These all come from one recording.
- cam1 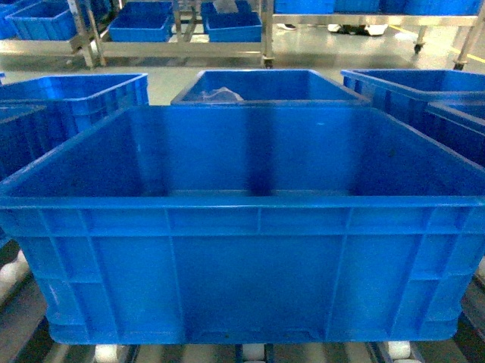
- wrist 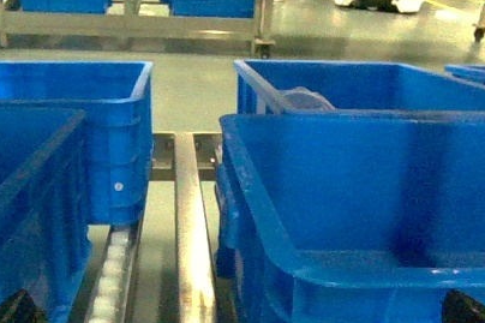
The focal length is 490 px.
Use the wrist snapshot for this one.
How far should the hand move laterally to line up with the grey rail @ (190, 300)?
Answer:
left 0.017 m
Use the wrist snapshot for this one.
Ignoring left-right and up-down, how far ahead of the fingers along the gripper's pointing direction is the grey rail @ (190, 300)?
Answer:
0.293 m
